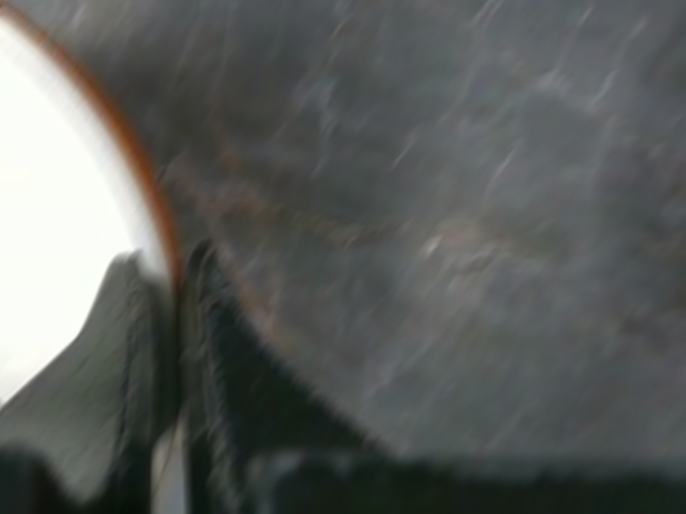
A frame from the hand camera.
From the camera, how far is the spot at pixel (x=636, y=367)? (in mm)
234 mm
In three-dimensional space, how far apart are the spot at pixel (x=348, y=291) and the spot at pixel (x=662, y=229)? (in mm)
72 mm
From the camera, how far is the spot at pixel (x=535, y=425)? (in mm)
236 mm
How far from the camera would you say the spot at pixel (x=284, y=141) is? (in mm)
226 mm
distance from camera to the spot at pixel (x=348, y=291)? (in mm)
232 mm
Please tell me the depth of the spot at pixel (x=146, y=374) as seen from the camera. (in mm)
97 mm
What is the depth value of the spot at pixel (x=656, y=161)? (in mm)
227 mm
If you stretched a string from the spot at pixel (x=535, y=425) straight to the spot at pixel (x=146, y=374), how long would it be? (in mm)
156 mm
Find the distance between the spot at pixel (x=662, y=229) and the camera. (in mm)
229 mm
